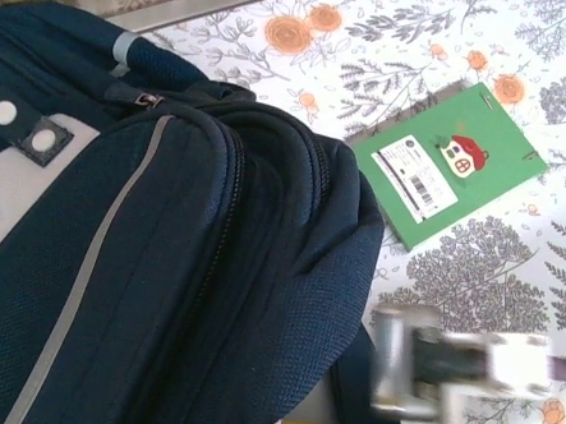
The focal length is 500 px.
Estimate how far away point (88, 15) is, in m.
0.335
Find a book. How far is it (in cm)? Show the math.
Pixel: (449, 160)
Endpoints: (421, 112), (476, 209)
Apparent span = √((476 − 421)² + (209 − 112)²) = 112 px
Actual span ≈ 9.0 cm
Depth = focal length × actual span ÷ apparent span = 500 × 9.0 ÷ 112 = 40.2 cm
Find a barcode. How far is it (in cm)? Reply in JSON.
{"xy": [414, 180], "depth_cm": 38.1}
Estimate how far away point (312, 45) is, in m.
0.427
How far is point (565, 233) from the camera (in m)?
0.404
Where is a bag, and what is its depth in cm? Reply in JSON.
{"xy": [21, 129], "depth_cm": 30.1}
